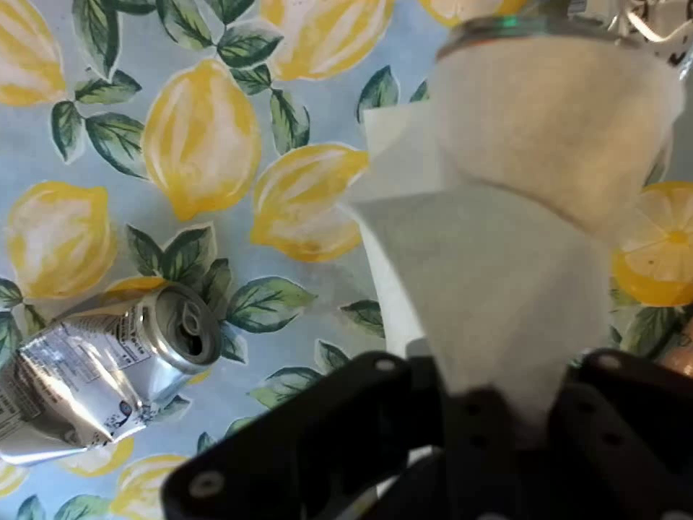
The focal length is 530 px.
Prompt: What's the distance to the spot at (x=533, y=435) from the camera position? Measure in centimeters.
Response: About 10.3 cm.

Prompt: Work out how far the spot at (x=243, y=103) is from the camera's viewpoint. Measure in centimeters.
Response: About 30.9 cm.

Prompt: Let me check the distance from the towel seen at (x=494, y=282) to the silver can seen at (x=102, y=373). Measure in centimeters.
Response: About 27.4 cm.

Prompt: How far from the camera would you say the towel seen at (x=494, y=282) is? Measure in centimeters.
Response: About 13.0 cm.

